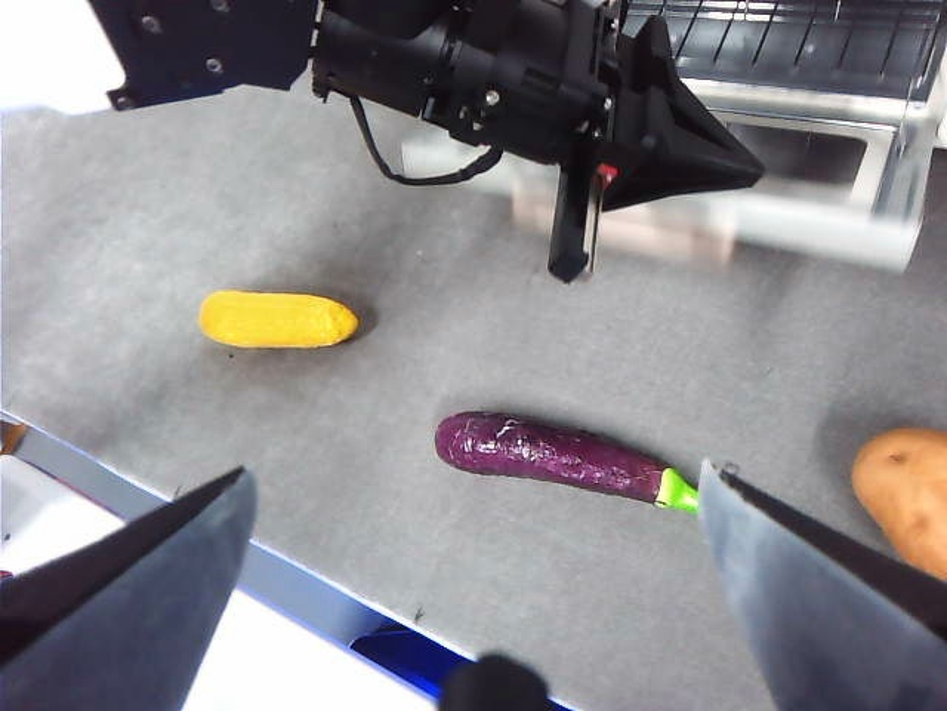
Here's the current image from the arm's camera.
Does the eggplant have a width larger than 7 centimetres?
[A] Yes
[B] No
[B] No
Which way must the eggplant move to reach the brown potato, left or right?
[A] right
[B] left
[A] right
